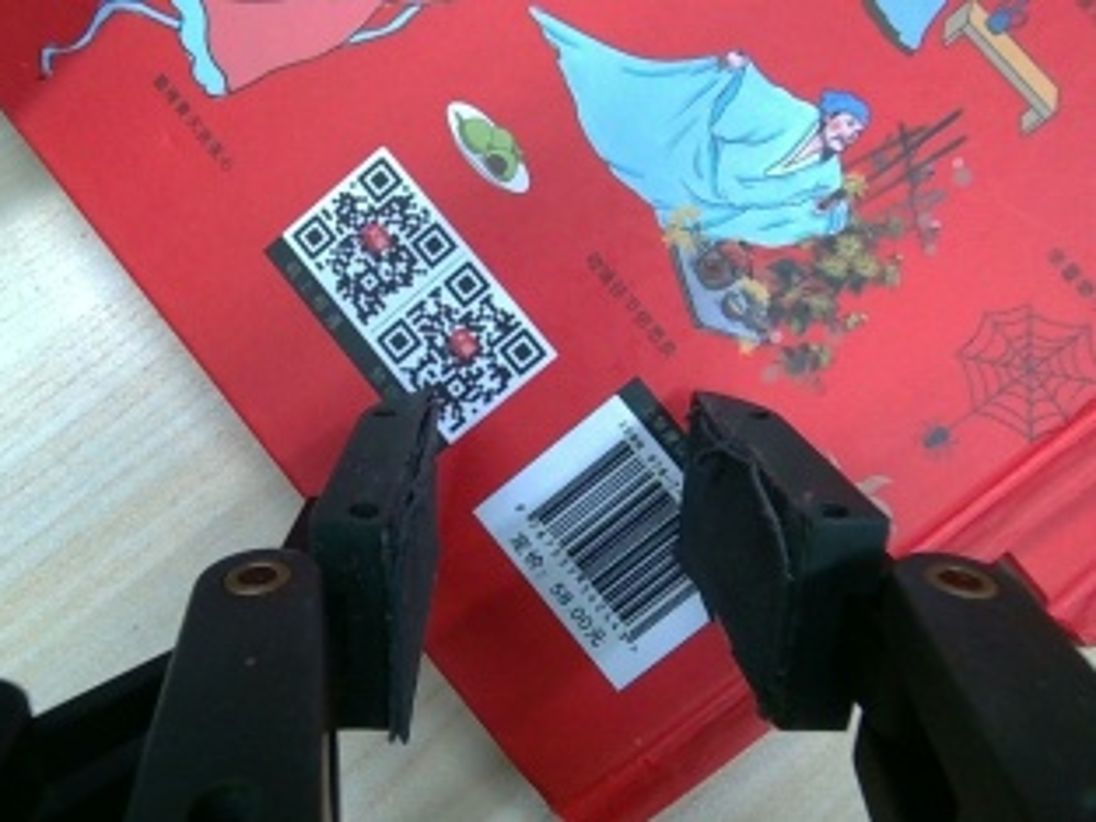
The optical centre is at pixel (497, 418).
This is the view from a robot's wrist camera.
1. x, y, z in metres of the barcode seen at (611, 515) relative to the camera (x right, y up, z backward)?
[0.015, -0.012, -0.096]
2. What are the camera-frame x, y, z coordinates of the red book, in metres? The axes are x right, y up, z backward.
[0.047, 0.026, -0.095]
